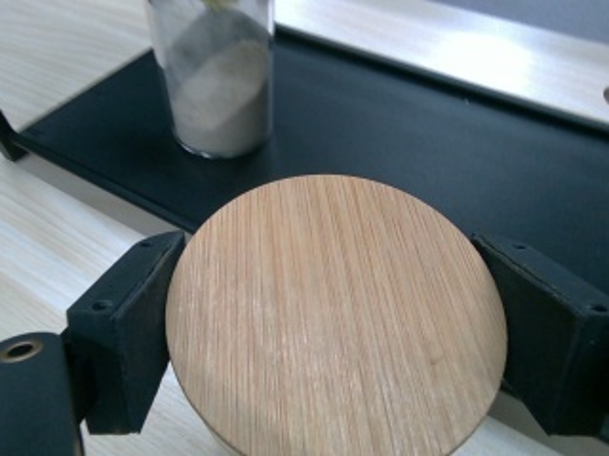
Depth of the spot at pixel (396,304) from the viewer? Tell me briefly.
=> About 85 mm.
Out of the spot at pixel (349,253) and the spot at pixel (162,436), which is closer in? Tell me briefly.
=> It looks like the spot at pixel (349,253) is nearer.
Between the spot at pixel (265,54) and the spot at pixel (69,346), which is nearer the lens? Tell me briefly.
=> The closer one is the spot at pixel (69,346).
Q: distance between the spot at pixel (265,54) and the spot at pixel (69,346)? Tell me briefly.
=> Around 244 mm, point to point.
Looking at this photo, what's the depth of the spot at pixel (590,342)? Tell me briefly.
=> 70 mm from the camera.
